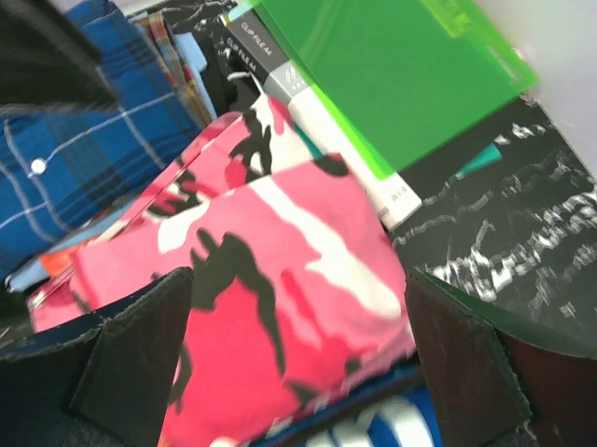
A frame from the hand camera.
in this photo, which way does the blue plaid shirt @ column 69, row 162 have to slide to end up at the pink camo cloth @ column 297, row 318: right or left?
a. left
b. right
b.
To get to the blue plaid shirt @ column 69, row 162, does the pink camo cloth @ column 297, row 318 need to travel up or down in the frame?
a. down
b. up
b.
